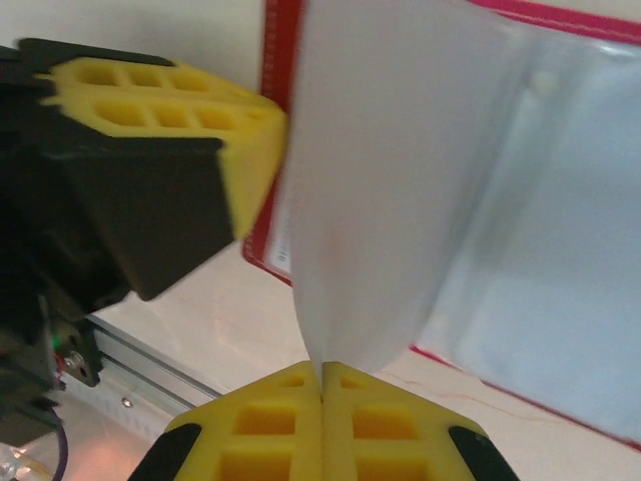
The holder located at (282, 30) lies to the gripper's left.
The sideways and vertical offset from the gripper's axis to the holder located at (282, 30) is 1.3 cm to the left and 7.6 cm up.
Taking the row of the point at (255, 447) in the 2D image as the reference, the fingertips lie above it.
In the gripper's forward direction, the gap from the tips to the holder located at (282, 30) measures 6.7 cm.
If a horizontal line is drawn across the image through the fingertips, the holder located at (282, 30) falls above it.
